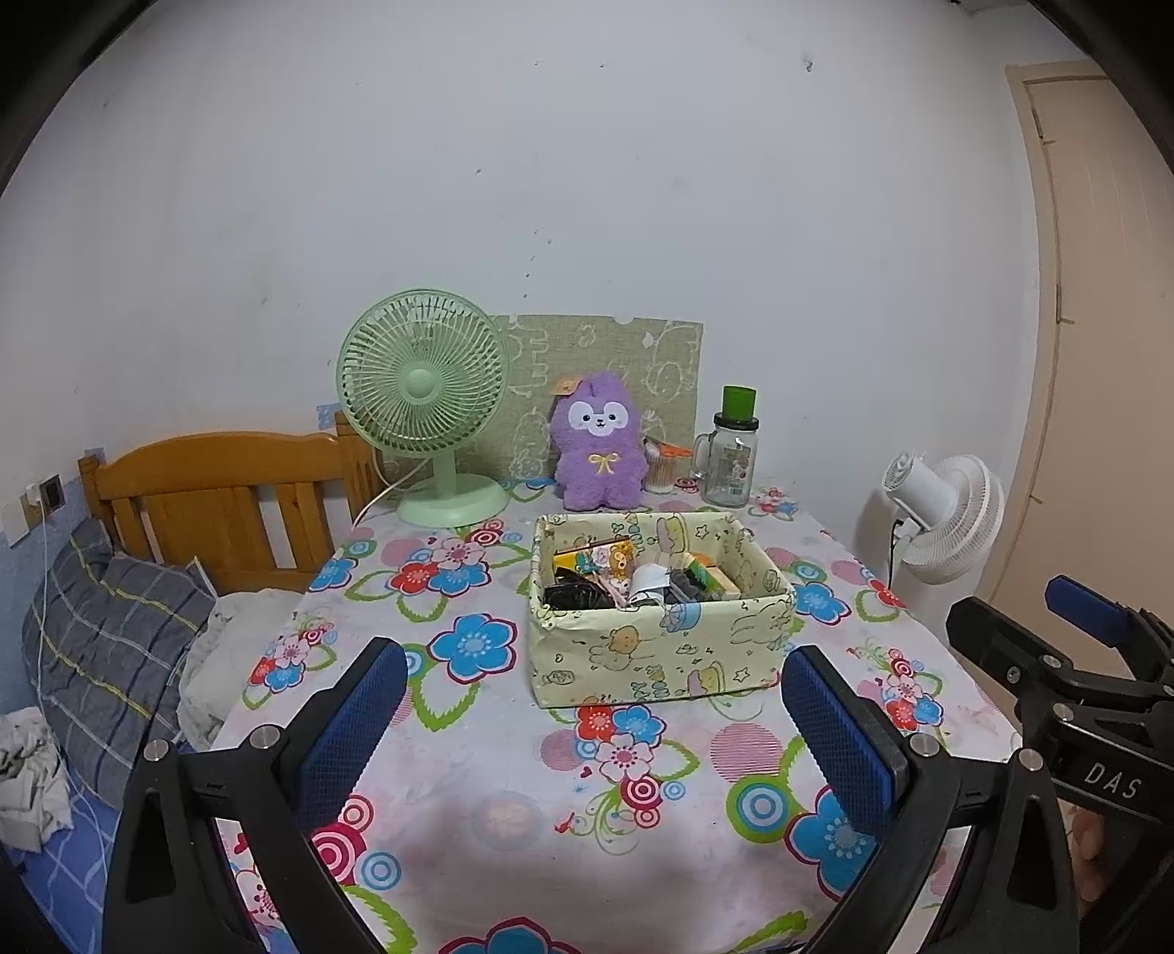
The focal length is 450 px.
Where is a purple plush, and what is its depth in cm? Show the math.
Location: (601, 468)
Endpoints: (558, 446), (642, 438)
Apparent size = sqrt((642 - 558)^2 + (446 - 438)^2) = 84 px
Real size ≈ 13.0 cm
Distance = focal length * real size / apparent size = 450 * 13.0 / 84 = 69.6 cm
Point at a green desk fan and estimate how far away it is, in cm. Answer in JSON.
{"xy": [422, 362], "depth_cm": 48.0}
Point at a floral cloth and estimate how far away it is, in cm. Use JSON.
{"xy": [499, 820], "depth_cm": 23.9}
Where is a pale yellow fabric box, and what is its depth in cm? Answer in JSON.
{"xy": [646, 654], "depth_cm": 30.5}
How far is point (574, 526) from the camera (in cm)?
42.7
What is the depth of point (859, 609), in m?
0.45
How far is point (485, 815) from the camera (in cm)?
24.1
